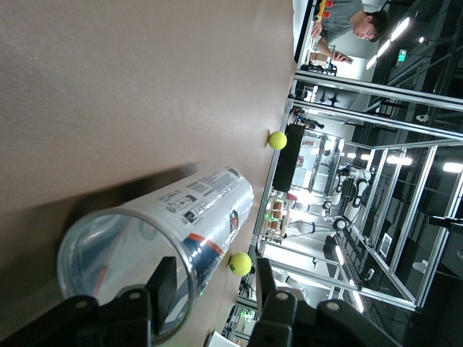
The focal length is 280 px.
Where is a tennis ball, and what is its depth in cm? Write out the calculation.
Position in the image: (240, 263)
Endpoints: (240, 252), (240, 275)
Apparent span = 275 - 252 = 23 px
Real span ≈ 6.7 cm
Depth = focal length × real span / apparent span = 280 × 6.7 / 23 = 81.6 cm
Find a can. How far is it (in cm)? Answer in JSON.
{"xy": [190, 220], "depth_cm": 16.4}
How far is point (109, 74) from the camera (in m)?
0.15
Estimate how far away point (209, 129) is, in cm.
33.8
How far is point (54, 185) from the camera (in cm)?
13.2
